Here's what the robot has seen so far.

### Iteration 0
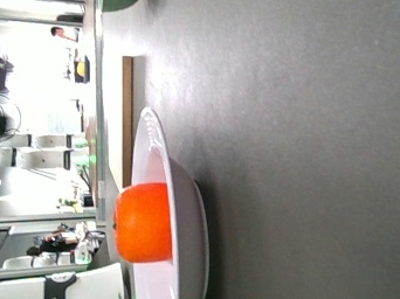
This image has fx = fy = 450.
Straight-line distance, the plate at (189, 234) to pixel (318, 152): 0.14 m.

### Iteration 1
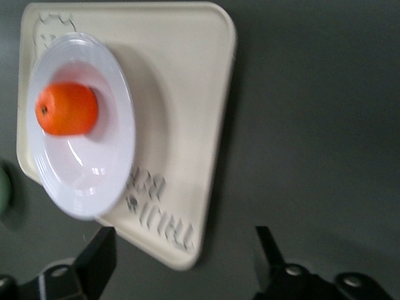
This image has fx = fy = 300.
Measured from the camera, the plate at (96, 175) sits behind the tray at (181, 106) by 0.10 m.
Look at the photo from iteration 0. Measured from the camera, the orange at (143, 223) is 0.35 m away.
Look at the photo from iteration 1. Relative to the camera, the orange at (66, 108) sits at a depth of 0.34 m.
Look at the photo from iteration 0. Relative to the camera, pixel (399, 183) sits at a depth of 0.13 m.
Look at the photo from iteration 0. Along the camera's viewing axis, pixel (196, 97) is 0.36 m out.
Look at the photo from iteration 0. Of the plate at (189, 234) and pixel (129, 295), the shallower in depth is the plate at (189, 234).
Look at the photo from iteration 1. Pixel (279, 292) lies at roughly 0.10 m from the camera.
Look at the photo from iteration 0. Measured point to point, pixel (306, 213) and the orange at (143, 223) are 0.19 m apart.
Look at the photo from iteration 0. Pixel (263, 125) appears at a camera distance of 0.23 m.
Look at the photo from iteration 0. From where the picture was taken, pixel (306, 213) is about 0.18 m away.
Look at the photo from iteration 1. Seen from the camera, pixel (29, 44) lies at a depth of 0.46 m.
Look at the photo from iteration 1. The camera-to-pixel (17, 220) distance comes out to 0.55 m.
